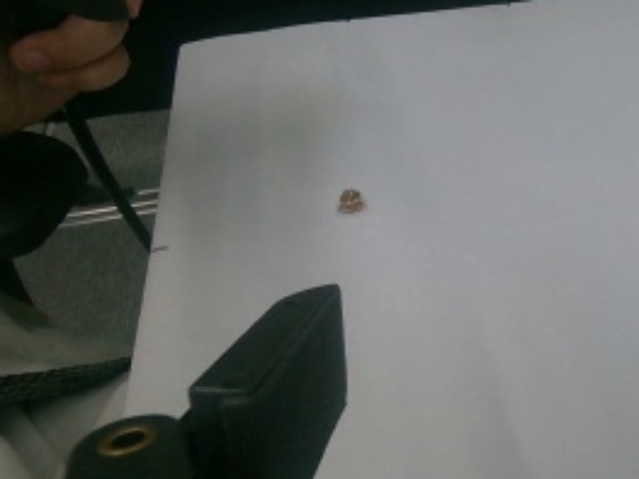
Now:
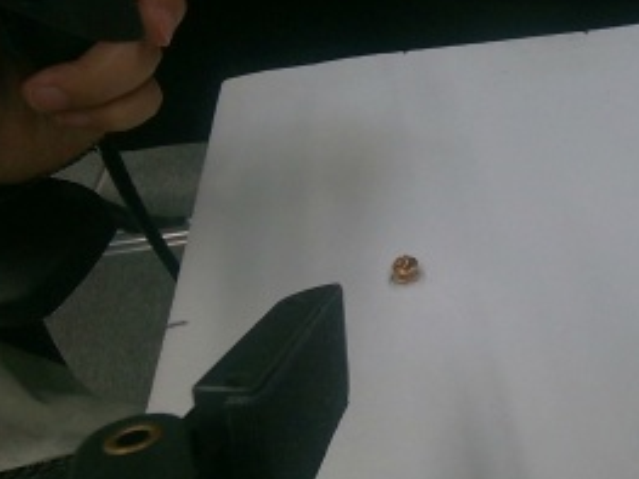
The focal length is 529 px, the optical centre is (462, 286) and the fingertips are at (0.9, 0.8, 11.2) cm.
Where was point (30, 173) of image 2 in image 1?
[11, 127]
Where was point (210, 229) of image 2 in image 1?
[179, 178]
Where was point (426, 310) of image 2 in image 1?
[373, 238]
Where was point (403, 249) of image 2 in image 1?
[348, 184]
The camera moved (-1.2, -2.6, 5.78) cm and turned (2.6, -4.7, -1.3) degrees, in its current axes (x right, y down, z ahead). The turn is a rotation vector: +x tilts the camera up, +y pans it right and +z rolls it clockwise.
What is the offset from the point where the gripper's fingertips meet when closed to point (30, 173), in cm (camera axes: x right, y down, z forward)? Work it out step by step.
In image 1: (11, 127)
Lens distortion: small
Without the rotation = (11, 127) rotated by (-2.6, 4.7, 1.3) degrees = (89, 153)
Disparity in x = 89 - 30 = 59 px
Pixels from centre = 89 - 462 = -373 px
Depth = (focal length * move right - pixels from centre * move ahead) / disparity = (529 * (-1.2) - (-373) * 5.78) / 59 = (-634.8 - (-2155.94)) / 59 = 1521.14 / 59 = 25.8 cm
Right of the camera ≈ -21.3 cm
Down from the camera ≈ -5.5 cm
From the fingertips = (right, down, depth) - fingertips = (-21.3, -5.5, 25.8) - (0.9, 0.8, 11.2) = (-22.2, -6.3, 14.6) cm
Between the fingers? no
